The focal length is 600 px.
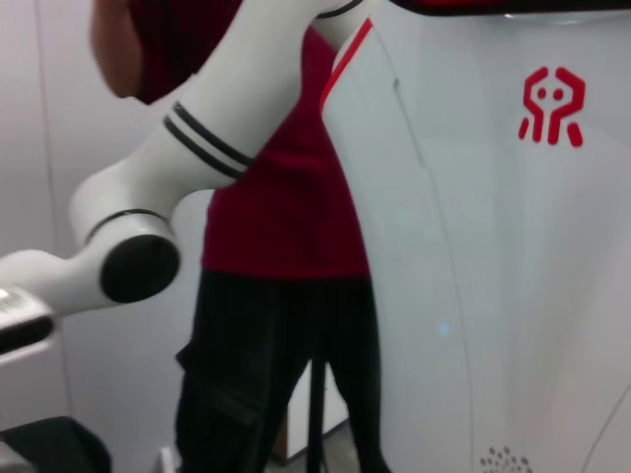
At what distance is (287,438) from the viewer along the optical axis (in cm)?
190.9

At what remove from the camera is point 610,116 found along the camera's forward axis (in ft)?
0.709

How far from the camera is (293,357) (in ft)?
3.053

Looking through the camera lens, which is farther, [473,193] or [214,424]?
[214,424]

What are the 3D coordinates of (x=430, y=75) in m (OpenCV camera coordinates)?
(0.059, -0.079, 0.292)

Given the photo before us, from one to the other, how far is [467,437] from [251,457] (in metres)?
0.626

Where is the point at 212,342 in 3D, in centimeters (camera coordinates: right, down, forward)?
(-14.4, 15.4, 89.7)

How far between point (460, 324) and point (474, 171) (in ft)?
0.259

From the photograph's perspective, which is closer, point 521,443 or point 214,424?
point 521,443

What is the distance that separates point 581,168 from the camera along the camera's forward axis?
0.753 feet

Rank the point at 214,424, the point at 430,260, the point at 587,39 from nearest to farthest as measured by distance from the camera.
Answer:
1. the point at 587,39
2. the point at 430,260
3. the point at 214,424

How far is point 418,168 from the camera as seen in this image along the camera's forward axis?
1.021 feet

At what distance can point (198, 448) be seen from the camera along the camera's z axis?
0.908 metres

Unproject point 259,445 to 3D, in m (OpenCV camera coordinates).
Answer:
(-0.071, 0.301, 0.879)

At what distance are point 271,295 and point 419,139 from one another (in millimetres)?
587

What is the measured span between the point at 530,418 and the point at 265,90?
12.84 inches

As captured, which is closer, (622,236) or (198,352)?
(622,236)

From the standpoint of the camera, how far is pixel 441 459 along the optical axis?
0.339 meters

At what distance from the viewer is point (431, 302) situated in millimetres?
321

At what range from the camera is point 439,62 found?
0.286 meters

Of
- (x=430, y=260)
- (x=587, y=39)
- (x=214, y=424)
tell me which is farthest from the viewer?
(x=214, y=424)

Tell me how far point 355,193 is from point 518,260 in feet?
0.412

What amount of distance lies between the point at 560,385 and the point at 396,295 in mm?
109
